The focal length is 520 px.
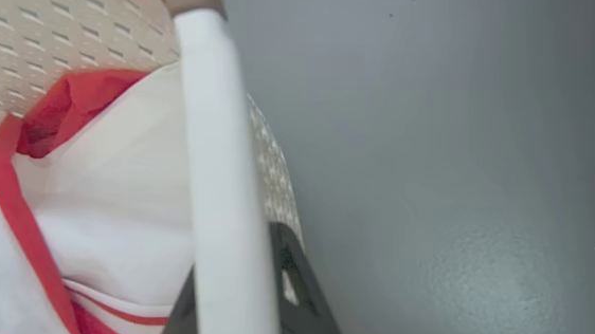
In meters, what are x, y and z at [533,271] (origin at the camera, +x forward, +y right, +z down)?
(0.200, 0.087, 0.039)

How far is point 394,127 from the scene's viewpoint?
0.21 m

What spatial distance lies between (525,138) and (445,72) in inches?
1.55

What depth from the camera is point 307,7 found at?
22.6 centimetres

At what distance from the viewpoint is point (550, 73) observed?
0.21m

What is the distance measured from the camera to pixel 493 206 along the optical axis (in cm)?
20.5

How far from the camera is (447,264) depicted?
0.20 meters

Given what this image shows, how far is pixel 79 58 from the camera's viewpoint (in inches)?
6.64

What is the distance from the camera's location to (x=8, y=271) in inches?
6.25

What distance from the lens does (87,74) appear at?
0.17 metres

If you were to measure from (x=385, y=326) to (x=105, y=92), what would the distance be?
0.458 feet

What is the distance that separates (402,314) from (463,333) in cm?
2.3

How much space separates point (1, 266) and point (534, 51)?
21.0cm

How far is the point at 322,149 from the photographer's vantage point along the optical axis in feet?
0.72

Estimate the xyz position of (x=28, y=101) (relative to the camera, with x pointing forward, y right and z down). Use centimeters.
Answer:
(18.8, -10.3, -2.6)

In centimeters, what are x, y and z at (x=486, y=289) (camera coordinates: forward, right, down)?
(20.2, 7.1, 4.7)
